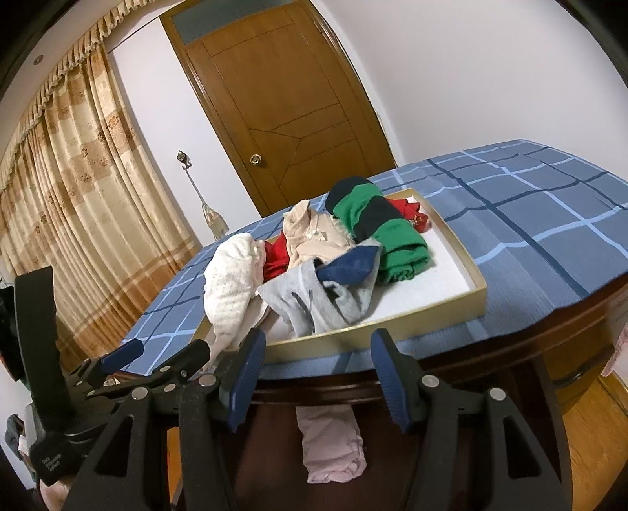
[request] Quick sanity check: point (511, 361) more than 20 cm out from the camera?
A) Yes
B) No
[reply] B
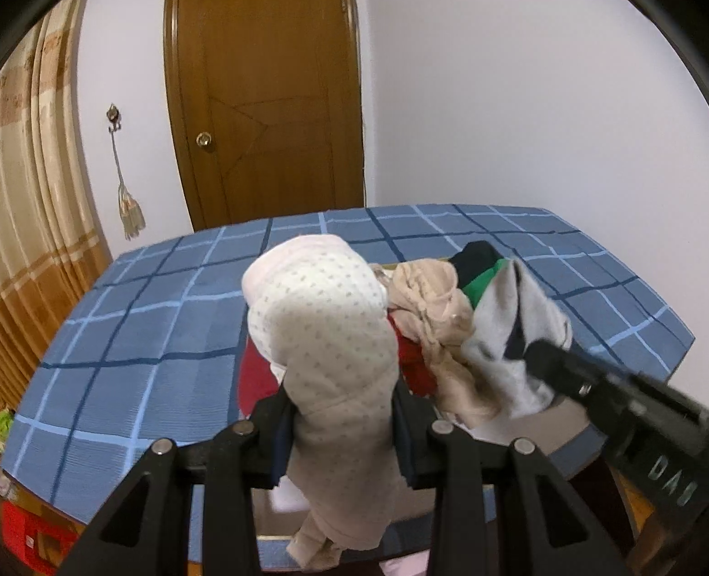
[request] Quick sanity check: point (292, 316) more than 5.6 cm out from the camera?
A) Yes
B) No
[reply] A
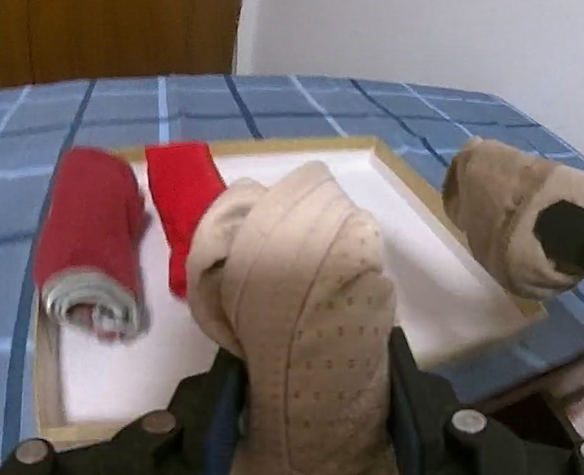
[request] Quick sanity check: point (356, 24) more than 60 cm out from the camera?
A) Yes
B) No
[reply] A
